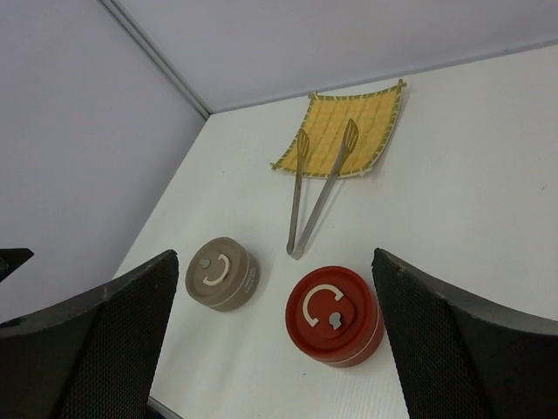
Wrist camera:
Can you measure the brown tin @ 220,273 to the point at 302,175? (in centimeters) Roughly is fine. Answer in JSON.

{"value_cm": 24}

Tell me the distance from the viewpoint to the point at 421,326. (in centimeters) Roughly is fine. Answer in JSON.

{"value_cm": 10}

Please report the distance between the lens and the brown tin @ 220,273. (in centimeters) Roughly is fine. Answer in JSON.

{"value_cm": 55}

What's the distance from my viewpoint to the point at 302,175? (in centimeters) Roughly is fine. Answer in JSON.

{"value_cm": 66}

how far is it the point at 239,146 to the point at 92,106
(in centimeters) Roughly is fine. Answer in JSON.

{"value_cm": 37}

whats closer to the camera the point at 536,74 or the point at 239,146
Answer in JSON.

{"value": "point at 536,74"}

